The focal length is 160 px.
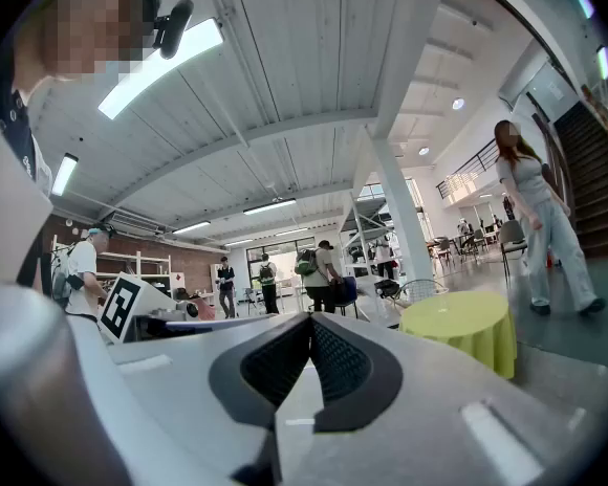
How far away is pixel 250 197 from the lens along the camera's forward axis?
335.5 centimetres

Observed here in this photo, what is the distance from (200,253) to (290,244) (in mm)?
3319

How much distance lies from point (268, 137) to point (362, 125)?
1287 millimetres

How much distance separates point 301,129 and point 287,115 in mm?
244

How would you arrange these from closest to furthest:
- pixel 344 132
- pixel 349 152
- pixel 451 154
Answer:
pixel 344 132 < pixel 349 152 < pixel 451 154

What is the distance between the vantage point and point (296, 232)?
495.4 cm

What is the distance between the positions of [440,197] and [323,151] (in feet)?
23.000

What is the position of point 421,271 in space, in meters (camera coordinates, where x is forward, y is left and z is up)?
(1.473, -1.286, -0.331)

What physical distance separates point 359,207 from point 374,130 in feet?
3.603

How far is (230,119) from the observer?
3.995ft

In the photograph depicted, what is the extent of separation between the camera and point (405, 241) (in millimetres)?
1583

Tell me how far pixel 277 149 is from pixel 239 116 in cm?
74.8

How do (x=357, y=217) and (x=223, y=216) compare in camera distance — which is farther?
(x=223, y=216)

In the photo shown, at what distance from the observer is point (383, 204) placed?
2261 millimetres

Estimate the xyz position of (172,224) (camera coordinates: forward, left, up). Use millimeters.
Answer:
(3782, 3727, 476)

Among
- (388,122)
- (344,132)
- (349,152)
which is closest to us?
(388,122)

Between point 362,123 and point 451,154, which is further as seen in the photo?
point 451,154

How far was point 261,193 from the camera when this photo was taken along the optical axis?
3276 millimetres

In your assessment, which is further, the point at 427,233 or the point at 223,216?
the point at 427,233

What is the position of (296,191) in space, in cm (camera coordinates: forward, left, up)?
(345.9, 18.4, 116.9)

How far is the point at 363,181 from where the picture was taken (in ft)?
9.541

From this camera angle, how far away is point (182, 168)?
174.6 cm

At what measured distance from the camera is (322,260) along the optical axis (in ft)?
7.978
